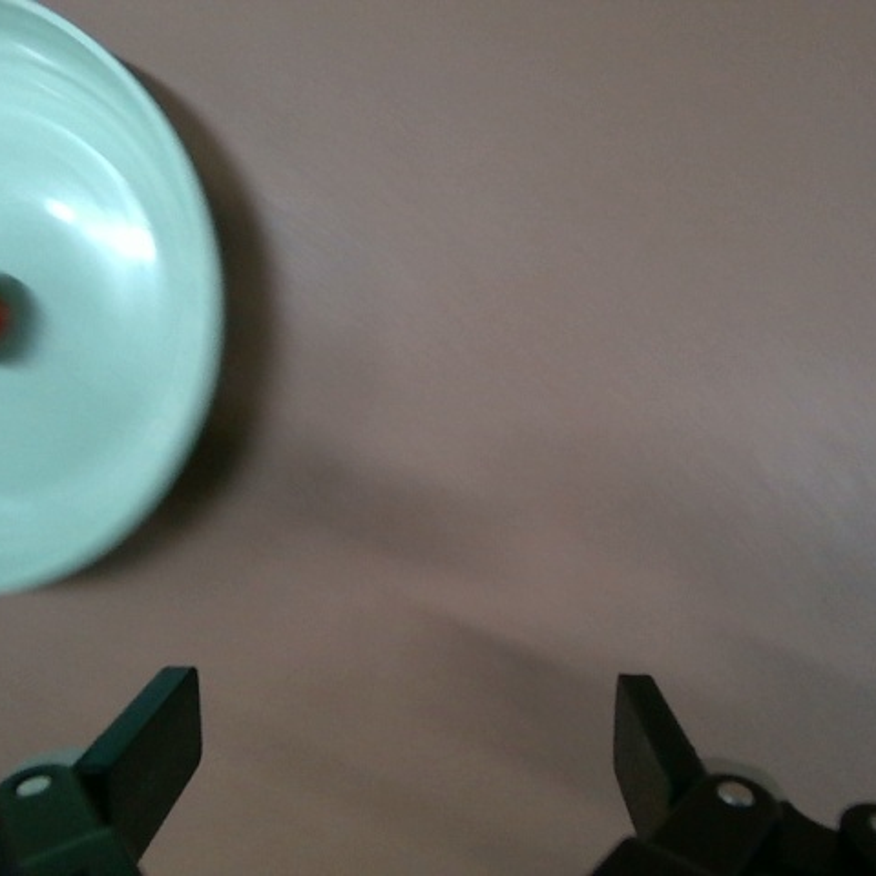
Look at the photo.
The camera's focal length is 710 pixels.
[request] Which way in the image should the gripper move, vertically, to back off from the mint-green plate seen at (19, 156)? Reply with up or down.
[reply] down
[request] In the camera view, which horizontal direction from the mint-green plate seen at (19, 156) is the gripper in?
[reply] right
